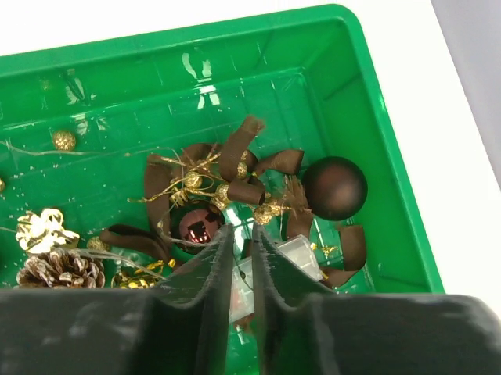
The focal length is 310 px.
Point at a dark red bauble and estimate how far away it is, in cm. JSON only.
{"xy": [334, 183], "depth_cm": 20.9}
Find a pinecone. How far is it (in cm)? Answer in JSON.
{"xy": [58, 269], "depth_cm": 17.3}
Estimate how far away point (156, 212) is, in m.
0.21
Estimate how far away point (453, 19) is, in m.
0.34
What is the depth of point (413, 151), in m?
0.28
